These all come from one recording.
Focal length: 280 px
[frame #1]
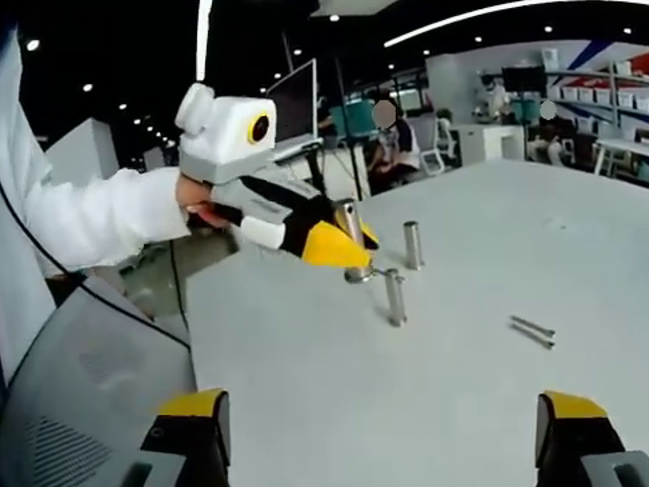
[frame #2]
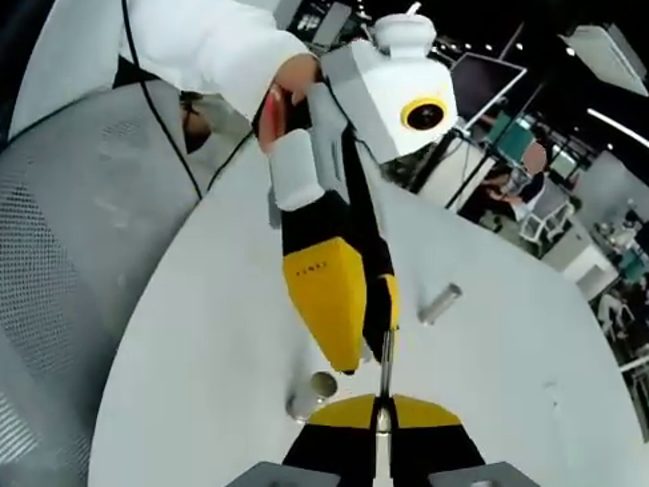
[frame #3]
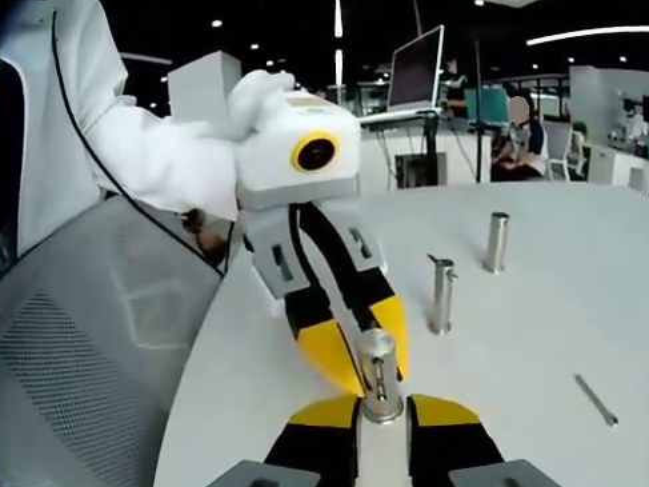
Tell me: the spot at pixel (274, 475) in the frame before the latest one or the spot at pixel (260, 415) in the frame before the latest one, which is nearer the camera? spot at pixel (274, 475) in the frame before the latest one
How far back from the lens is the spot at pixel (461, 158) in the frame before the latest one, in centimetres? 187.6
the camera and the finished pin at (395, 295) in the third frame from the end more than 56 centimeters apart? No.
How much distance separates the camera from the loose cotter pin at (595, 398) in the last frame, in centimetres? 10.2
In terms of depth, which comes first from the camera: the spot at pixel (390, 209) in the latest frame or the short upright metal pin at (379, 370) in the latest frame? short upright metal pin at (379, 370) in the latest frame
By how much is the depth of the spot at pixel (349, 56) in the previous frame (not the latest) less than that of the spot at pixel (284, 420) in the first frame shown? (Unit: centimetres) 7.5
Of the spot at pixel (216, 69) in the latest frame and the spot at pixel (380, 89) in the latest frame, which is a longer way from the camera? spot at pixel (380, 89) in the latest frame
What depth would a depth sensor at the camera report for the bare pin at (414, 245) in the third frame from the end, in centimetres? 35.9
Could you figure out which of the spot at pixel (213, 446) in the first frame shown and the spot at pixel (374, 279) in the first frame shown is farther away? spot at pixel (374, 279) in the first frame shown
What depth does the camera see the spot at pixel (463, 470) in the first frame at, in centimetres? 12.4
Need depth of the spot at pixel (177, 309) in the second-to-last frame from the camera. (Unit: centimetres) 23.4
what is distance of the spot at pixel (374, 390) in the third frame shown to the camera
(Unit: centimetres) 12.9
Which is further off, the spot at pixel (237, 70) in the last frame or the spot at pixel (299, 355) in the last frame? spot at pixel (237, 70) in the last frame
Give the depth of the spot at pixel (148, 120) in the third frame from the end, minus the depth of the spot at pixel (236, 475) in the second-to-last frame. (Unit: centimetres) 407.9
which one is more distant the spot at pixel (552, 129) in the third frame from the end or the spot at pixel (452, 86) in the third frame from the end spot at pixel (452, 86) in the third frame from the end
